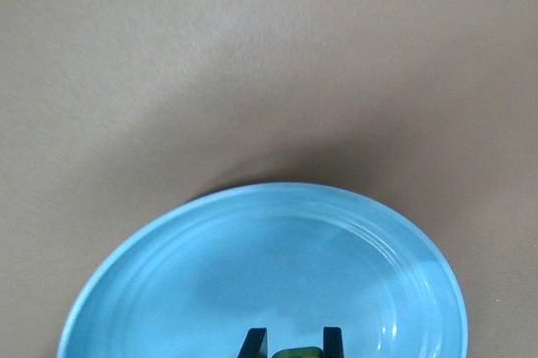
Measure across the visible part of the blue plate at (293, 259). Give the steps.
Physical size: about 17.4 cm
Edge pixels: (72, 310), (456, 281)
Size in pixels = sqrt((456 - 72)^2 + (310 - 281)^2) = 385 px
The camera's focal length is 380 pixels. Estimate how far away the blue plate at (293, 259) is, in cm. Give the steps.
Depth = focal length * physical size / size in pixels = 380 * 17.4 / 385 = 17.2 cm
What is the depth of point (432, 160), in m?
0.198
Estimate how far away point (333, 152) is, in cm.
18.7
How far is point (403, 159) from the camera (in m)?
0.195
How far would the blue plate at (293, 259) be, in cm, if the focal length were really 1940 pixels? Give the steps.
Depth = focal length * physical size / size in pixels = 1940 * 17.4 / 385 = 87.7 cm
